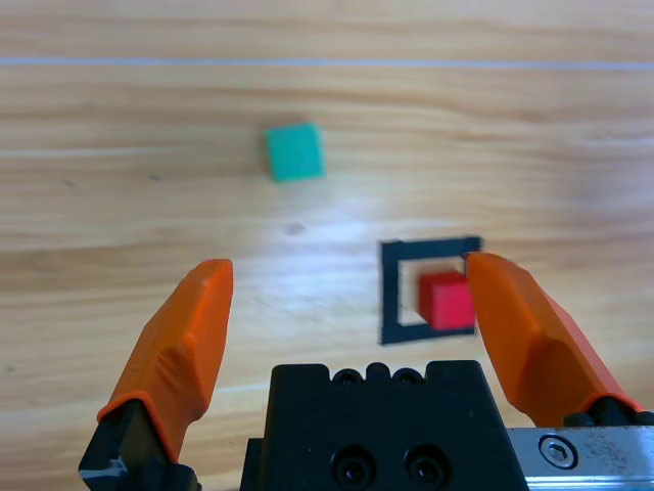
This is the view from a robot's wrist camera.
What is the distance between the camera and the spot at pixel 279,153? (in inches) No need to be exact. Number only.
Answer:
12
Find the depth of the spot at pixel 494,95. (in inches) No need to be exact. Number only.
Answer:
14
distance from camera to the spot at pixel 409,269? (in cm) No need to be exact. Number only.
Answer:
38
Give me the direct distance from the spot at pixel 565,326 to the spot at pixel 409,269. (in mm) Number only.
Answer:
286
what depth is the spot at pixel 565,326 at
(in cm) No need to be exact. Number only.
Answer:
9
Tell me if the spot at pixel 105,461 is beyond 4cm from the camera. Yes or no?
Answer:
yes
